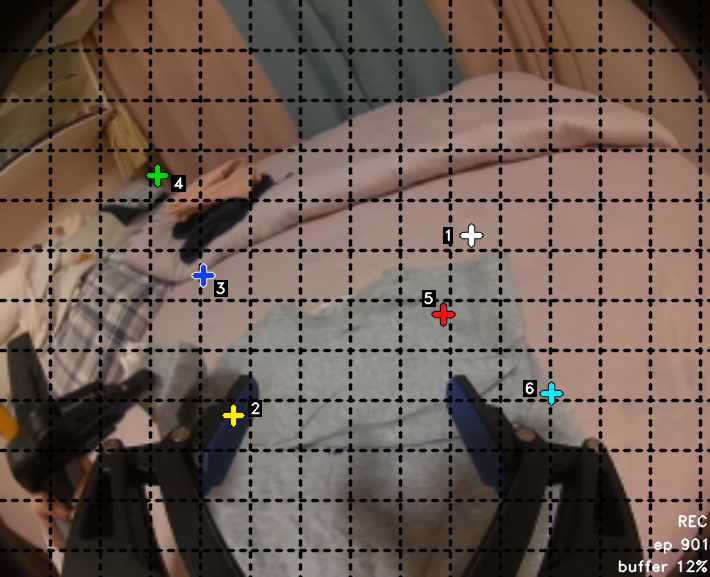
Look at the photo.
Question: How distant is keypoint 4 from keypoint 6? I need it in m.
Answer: about 1.889 metres

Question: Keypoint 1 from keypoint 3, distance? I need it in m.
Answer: about 0.709 metres

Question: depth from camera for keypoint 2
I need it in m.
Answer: about 0.086 metres

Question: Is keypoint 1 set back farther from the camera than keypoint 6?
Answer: yes

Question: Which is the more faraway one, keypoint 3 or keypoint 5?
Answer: keypoint 3

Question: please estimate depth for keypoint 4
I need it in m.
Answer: about 1.196 metres

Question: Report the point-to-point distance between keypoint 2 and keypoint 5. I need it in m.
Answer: about 0.220 metres

